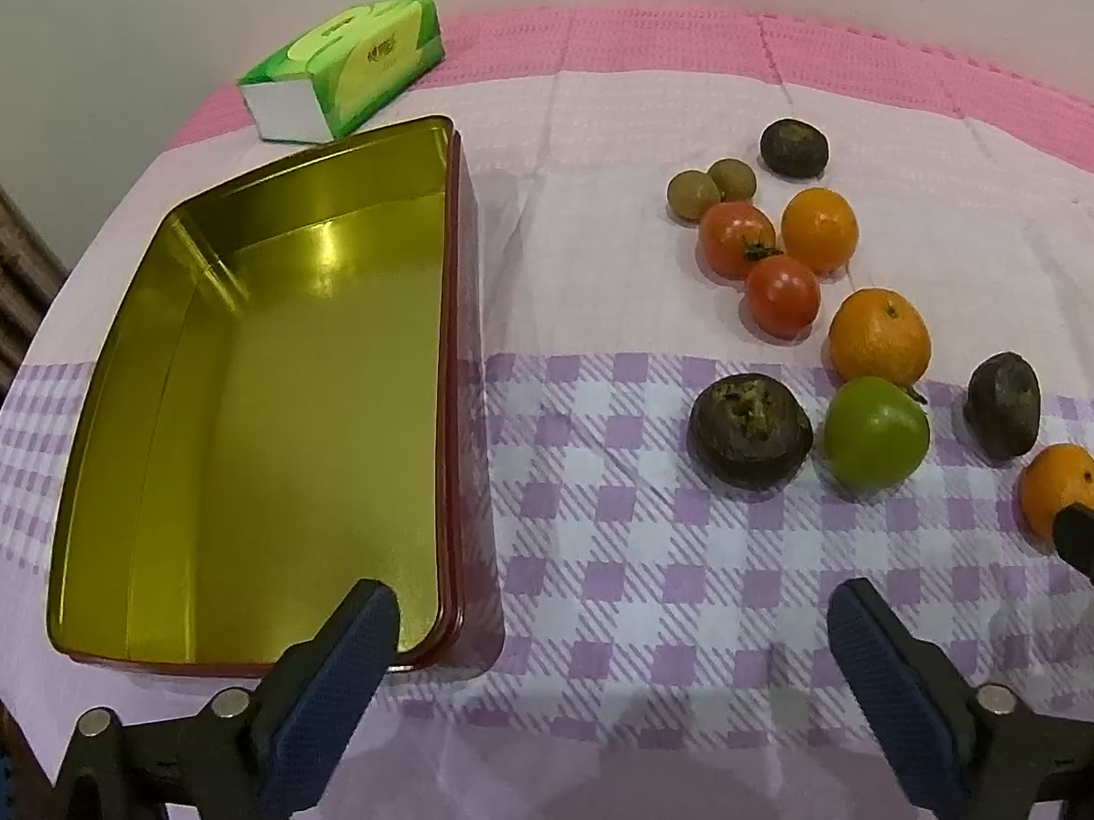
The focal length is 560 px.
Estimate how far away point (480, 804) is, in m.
0.138
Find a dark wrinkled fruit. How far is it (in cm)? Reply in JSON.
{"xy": [751, 432], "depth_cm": 17.0}
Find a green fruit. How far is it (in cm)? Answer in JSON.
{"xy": [876, 428], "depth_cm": 16.1}
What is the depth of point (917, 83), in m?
0.331
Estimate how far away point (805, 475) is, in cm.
18.6
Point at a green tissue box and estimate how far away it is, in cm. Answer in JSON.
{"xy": [320, 86], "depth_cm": 26.8}
